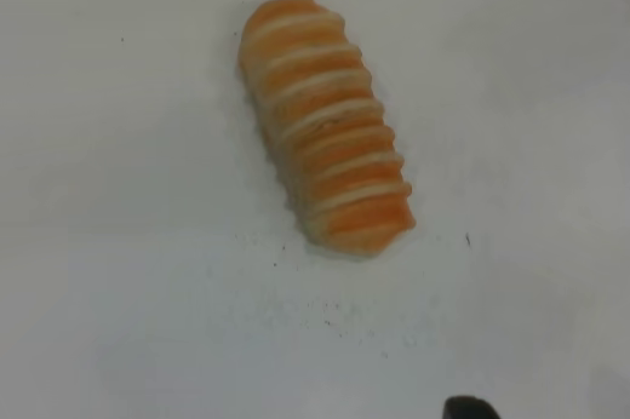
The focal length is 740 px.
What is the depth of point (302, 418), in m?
0.38
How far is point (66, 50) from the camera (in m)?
0.42
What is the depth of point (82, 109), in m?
0.41
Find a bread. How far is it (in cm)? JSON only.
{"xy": [328, 138], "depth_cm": 37.5}
